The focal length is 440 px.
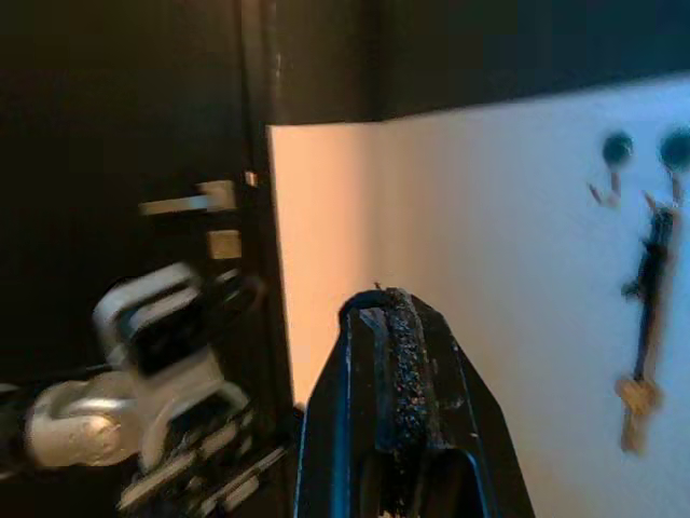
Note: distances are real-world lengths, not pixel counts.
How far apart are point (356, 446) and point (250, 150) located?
0.73 m

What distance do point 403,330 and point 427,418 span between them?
0.064 feet

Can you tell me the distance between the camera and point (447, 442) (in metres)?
0.07

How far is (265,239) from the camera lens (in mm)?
752

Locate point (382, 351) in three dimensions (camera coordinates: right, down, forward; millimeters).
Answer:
(7, 19, 81)

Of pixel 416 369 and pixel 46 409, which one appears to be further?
pixel 46 409

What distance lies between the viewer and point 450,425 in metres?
0.07

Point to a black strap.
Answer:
(645, 325)

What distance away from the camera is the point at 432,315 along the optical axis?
0.09 metres

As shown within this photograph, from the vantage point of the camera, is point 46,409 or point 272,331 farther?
point 272,331

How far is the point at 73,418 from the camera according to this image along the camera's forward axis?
264 millimetres

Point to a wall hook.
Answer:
(613, 168)

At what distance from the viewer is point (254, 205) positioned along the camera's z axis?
0.76 m

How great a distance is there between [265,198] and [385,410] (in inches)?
21.70

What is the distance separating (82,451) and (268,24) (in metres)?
0.65

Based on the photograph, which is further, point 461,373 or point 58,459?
point 58,459

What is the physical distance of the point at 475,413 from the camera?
72 mm

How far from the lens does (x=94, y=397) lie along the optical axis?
0.26 meters

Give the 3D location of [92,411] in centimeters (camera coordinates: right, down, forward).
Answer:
(-15.2, 9.6, 25.9)
